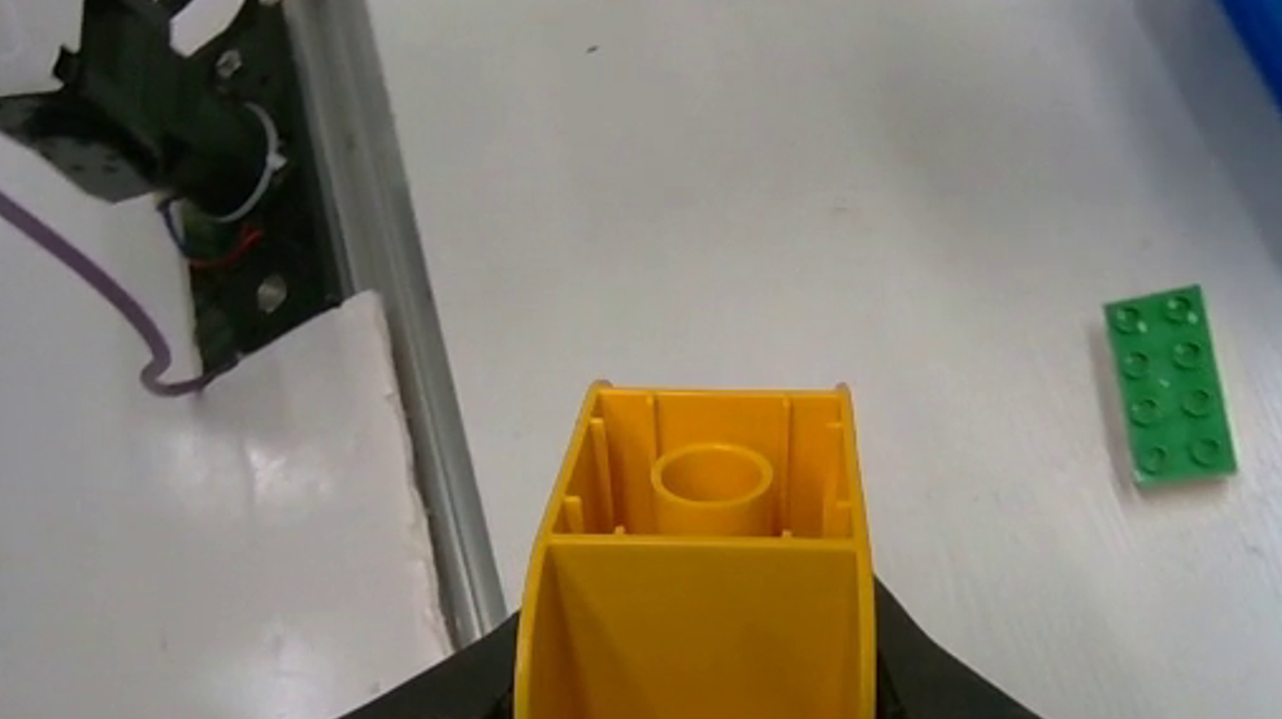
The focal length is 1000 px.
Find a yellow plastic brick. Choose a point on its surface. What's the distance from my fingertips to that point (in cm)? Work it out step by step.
Where the fingertips would meet: pixel (723, 576), depth ≈ 14.9 cm
Yellow plastic brick: pixel (705, 629), depth ≈ 9.7 cm
Ahead = object depth - fingertip depth = 9.7 - 14.9 = -5.2 cm
Right of the fingertips ≈ 0.0 cm
Down from the fingertips ≈ -0.1 cm
Total distance = √(ahead² + right² + down²) = √((-5.2)² + 0.0² + (-0.1)²) = 5.2 cm
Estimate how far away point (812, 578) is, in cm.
9.6
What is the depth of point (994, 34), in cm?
39.7
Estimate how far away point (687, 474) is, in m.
0.114
